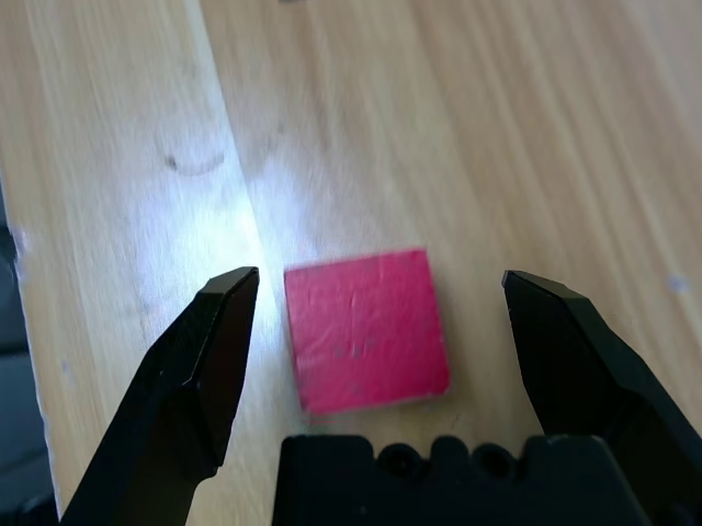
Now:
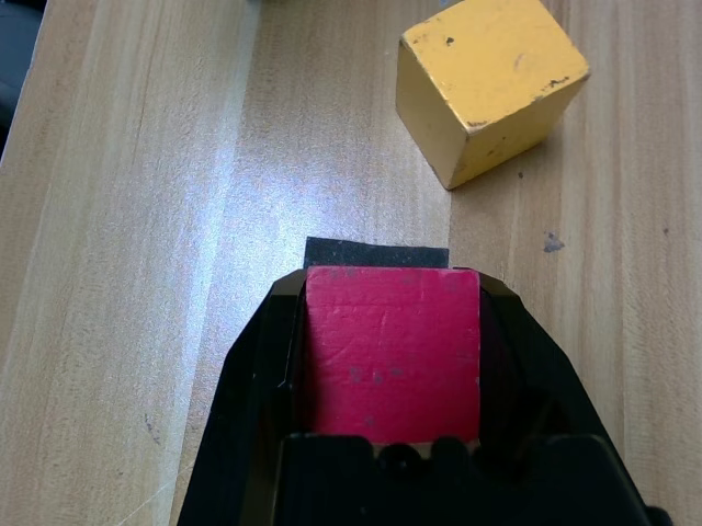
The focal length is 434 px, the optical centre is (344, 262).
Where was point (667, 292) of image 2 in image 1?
out of view
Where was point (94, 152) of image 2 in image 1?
out of view
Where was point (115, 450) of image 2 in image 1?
[162, 80]
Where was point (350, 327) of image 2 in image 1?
moved
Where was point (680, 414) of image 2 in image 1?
out of view
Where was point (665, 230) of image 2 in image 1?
out of view
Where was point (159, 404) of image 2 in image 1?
[183, 41]
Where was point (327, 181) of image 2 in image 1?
out of view
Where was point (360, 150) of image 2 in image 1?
out of view
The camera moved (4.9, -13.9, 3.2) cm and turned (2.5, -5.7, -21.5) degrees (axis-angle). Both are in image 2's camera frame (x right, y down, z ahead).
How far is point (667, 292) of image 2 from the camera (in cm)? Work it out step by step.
Same point in image 1: out of view, so can't triangulate
Estimated depth: about 13.8 cm
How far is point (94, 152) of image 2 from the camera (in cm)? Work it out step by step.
Same point in image 1: out of view, so can't triangulate
Estimated depth: about 16.6 cm
